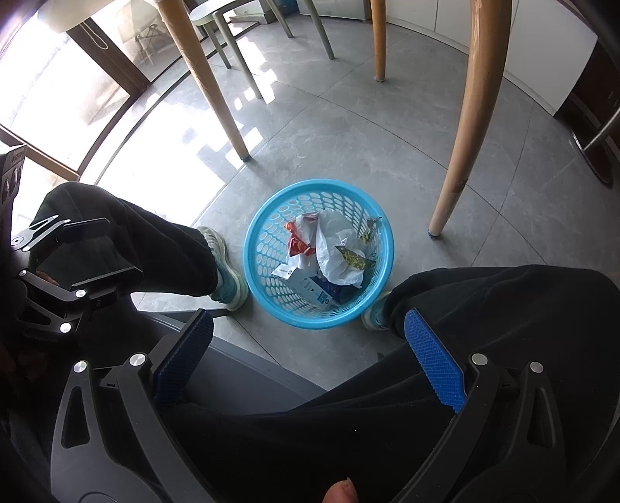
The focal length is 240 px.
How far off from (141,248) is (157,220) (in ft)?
0.31

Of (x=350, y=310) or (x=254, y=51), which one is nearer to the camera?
(x=350, y=310)

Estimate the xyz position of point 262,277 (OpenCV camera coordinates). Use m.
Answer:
(-0.090, 0.064, 0.459)

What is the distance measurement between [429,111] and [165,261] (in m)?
0.95

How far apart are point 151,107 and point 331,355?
5.439 feet

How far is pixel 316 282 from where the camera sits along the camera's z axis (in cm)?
51.7

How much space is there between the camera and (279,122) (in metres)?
0.81

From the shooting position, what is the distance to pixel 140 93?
46.36 inches

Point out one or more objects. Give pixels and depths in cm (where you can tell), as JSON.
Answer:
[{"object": "round blue plastic basket", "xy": [256, 236], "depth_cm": 45.6}, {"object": "red wrapper", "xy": [297, 244], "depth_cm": 49.9}, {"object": "yellow-green packet", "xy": [355, 259], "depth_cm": 46.4}, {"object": "white plastic bag", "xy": [333, 248], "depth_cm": 46.5}, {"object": "window wall", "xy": [58, 77]}]

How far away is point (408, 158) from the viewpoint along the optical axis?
2.235 ft

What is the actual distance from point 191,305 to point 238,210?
35.8 cm

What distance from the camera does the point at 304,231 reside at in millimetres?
480

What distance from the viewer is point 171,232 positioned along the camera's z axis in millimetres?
440

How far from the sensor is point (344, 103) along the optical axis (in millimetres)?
782

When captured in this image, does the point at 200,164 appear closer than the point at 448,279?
No

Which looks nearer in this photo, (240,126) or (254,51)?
(240,126)

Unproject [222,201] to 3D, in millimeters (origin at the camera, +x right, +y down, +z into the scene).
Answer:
(-297, -148, 779)

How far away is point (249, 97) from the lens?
89.2 centimetres
